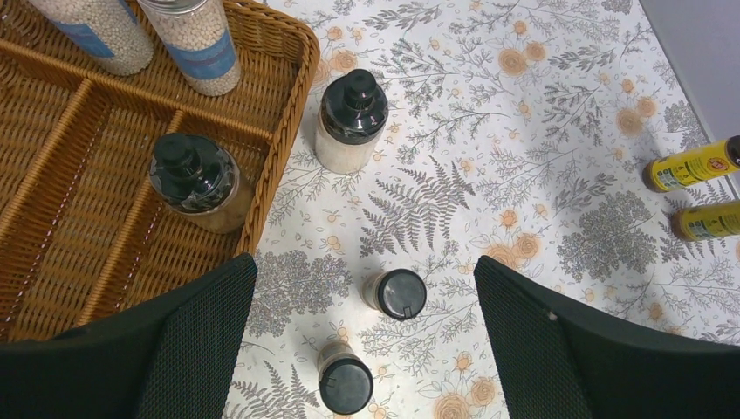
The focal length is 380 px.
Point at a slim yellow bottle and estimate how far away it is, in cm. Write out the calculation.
Pixel: (708, 161)
Edges: (689, 150), (698, 181)
Apparent size = √((698 - 689)² + (181 - 150)²) = 32 px
Real size ≈ 3.8 cm
Distance from the camera = focal length · real size / apparent size = 380 · 3.8 / 32 = 45.1 cm
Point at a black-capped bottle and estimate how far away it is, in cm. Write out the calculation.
Pixel: (196, 176)
Edges: (180, 214), (222, 147)
Apparent size = √((222 - 180)² + (214 - 147)²) = 79 px
Real size ≈ 6.0 cm
Distance from the camera = focal length · real size / apparent size = 380 · 6.0 / 79 = 28.9 cm
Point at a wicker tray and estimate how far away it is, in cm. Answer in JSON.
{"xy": [99, 249], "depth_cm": 35.7}
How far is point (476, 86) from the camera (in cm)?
47.4
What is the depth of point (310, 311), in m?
0.389
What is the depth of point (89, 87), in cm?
33.4
